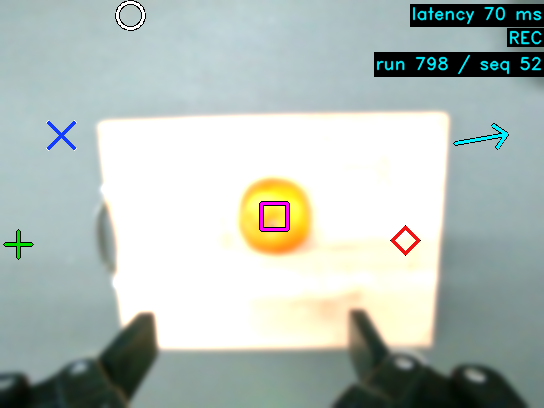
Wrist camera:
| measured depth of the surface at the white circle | 308 millimetres |
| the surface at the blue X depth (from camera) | 330 millimetres |
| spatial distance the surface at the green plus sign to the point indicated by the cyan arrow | 514 millimetres |
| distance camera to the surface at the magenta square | 268 millimetres |
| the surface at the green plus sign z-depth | 351 millimetres |
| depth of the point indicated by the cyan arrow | 318 millimetres |
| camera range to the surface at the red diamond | 326 millimetres |
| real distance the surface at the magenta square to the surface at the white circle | 236 millimetres |
